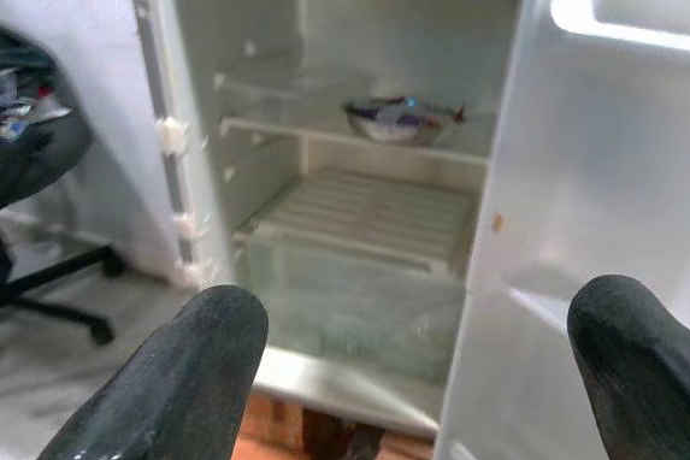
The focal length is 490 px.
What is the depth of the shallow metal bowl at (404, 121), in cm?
58.3
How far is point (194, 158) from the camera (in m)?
0.59
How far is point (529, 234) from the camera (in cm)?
38.5
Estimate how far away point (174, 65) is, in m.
0.53
